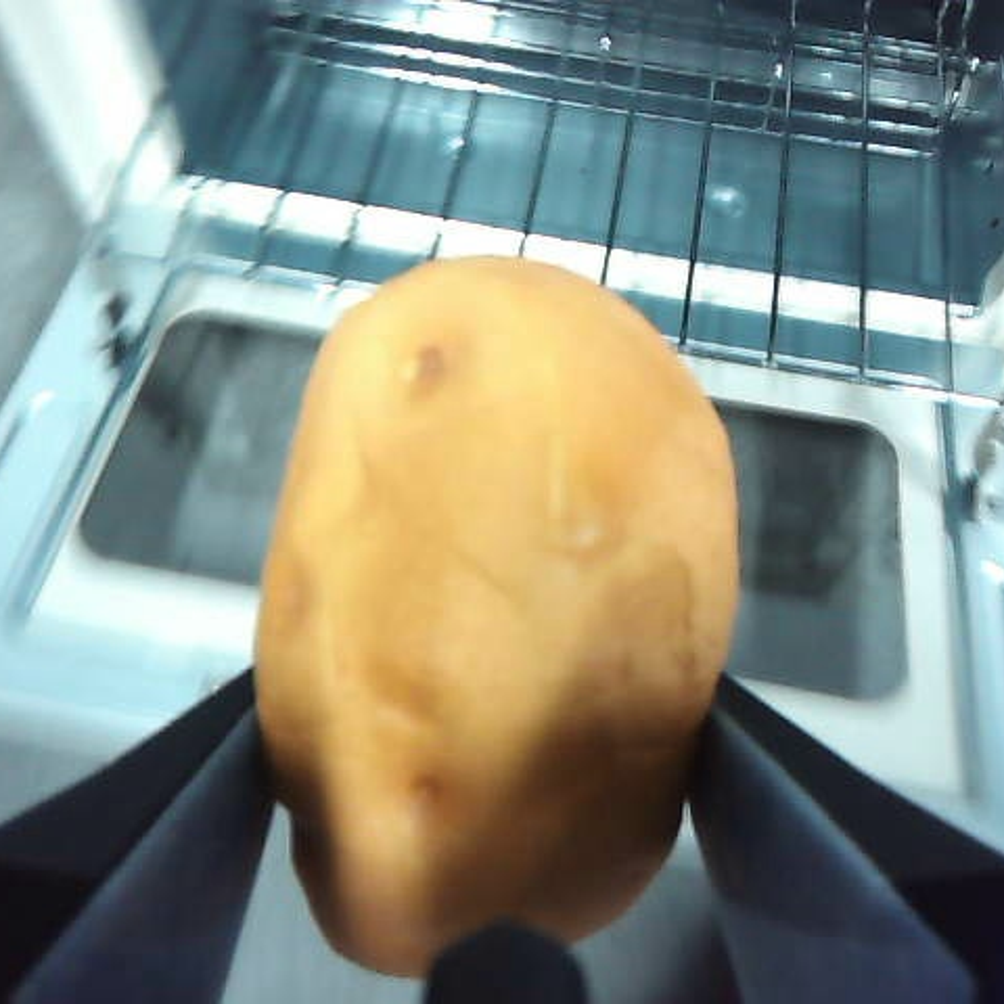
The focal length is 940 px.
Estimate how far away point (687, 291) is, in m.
0.30
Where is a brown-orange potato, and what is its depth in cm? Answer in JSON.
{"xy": [498, 607], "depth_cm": 8.8}
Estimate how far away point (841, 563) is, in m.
0.31
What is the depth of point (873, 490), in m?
0.32
